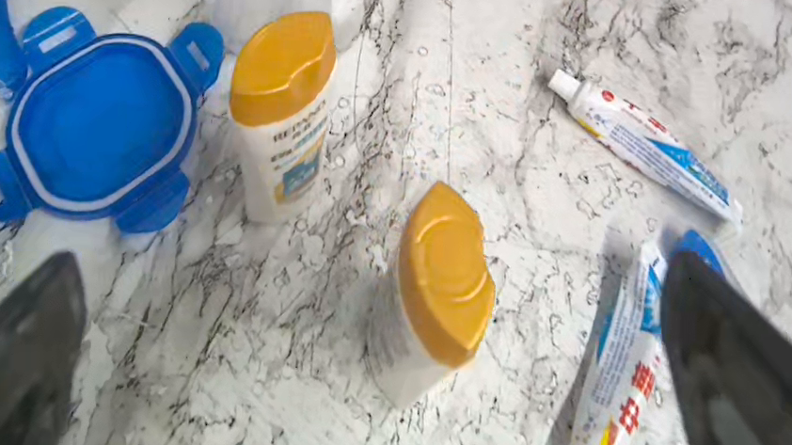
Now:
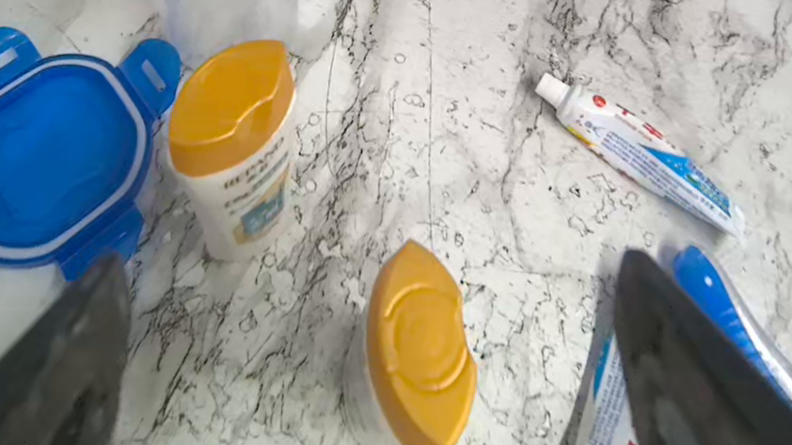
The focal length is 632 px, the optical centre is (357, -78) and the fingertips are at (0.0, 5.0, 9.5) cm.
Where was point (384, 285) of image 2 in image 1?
[415, 218]
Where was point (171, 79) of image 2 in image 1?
[215, 59]
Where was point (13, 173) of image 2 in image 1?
[72, 137]
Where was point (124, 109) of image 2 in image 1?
[172, 85]
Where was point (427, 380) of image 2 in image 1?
[453, 293]
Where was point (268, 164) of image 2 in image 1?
[311, 124]
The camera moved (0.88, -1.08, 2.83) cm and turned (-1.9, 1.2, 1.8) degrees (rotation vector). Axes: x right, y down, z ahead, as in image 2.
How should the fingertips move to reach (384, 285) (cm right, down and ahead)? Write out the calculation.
Same point in image 1: (415, 218)
Lens distortion: small
Corrected for the turn = (415, 218) rotated by (1.9, -1.2, -1.8) degrees = (410, 191)
Disparity in y = 191 - 285 = -94 px
Pixels from centre = 191 - (-78) = 269 px
Depth = (focal length × move down - pixels from centre × move ahead) / disparity = (632 × (-1.08) - 269 × 2.83) / (-94) = (-682.56 - 761.27) / (-94) = -1443.83 / (-94) = 15.4 cm
Right of the camera ≈ 0.6 cm
Down from the camera ≈ 8.3 cm
Offset = (right, down, depth) - fingertips = (0.6, 8.3, 15.4) - (0.0, 5.0, 9.5) = (0.6, 3.3, 5.9) cm
Would the fingertips close on that exact spot? no
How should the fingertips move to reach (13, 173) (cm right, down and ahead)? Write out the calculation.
Same point in image 1: (72, 137)
Lens distortion: small
Corrected for the turn = (72, 137) rotated by (1.9, -1.2, -1.8) degrees = (66, 125)
Disparity in x = 66 - 13 = 53 px
Pixels from centre = 66 - 357 = -291 px
Depth = (focal length × move right - pixels from centre × move ahead) / disparity = (632 × 0.88 - (-291) × 2.83) / 53 = (556.16 - (-823.53)) / 53 = 1379.69 / 53 = 26.0 cm
Right of the camera ≈ -14.2 cm
Down from the camera ≈ 9.7 cm
Offset = (right, down, depth) - fingertips = (-14.2, 9.7, 26.0) - (0.0, 5.0, 9.5) = (-14.2, 4.7, 16.5) cm
Would the fingertips close on that exact spot? no
